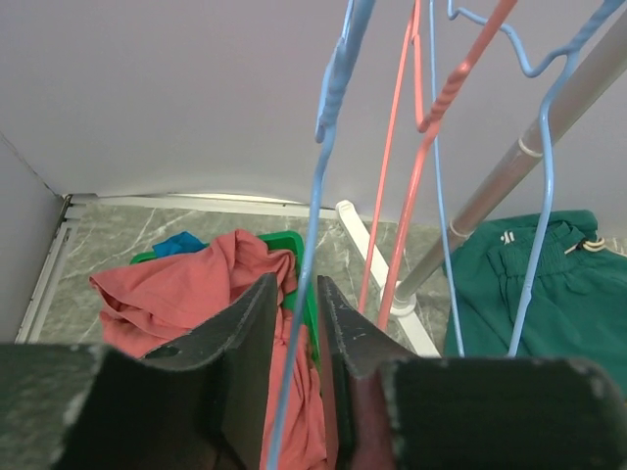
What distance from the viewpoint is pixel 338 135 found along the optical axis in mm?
526

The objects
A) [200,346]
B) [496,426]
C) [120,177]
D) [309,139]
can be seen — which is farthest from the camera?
[120,177]

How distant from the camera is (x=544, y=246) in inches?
24.53

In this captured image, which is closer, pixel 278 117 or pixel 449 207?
pixel 278 117

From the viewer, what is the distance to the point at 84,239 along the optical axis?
2.008 ft

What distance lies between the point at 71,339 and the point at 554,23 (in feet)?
2.296

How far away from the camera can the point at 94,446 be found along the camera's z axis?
3.0 cm

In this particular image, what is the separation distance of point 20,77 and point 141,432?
0.572 metres

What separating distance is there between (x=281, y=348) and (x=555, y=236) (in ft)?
1.587

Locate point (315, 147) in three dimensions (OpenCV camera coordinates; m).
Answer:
(0.005, -0.129, 0.549)

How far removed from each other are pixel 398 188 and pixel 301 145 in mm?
177

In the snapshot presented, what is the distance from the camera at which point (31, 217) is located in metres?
0.594

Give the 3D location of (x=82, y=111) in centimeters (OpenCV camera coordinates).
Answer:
(-30.1, -16.6, 49.9)

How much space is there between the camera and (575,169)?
1.809ft

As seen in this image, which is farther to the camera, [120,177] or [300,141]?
[120,177]

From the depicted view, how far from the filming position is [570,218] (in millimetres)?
637

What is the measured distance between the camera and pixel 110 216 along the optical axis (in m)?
0.635
